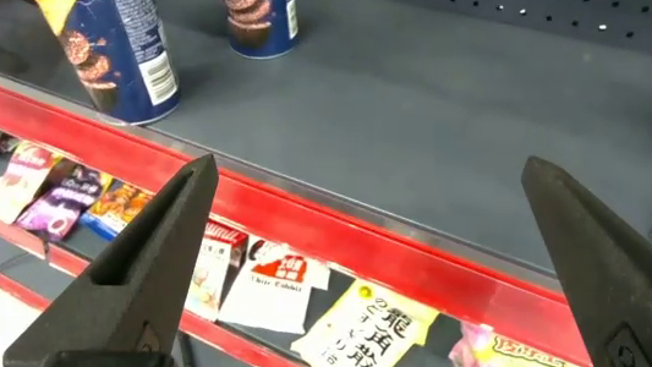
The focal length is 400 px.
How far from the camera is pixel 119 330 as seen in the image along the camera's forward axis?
2.76 inches

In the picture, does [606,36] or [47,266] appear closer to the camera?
[606,36]

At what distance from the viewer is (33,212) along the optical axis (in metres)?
0.77

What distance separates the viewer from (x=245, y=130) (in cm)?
29.7

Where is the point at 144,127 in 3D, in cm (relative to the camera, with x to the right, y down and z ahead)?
(-13.4, -4.1, 29.8)

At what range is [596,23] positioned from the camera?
0.37 meters

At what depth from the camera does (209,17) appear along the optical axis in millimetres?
427

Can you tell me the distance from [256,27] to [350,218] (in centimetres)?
19.7

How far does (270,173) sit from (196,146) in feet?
0.19

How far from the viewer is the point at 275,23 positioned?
34.6 centimetres

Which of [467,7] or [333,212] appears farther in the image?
[467,7]

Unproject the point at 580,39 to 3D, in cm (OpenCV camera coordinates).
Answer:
(25.0, -14.2, 38.9)

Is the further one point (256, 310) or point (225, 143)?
point (256, 310)

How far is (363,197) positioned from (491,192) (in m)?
0.08

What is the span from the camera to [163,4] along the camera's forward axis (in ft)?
1.49

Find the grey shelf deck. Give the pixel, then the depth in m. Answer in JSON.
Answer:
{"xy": [438, 121], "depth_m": 0.306}

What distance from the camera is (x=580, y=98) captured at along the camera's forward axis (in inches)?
12.94

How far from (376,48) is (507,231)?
0.22 metres
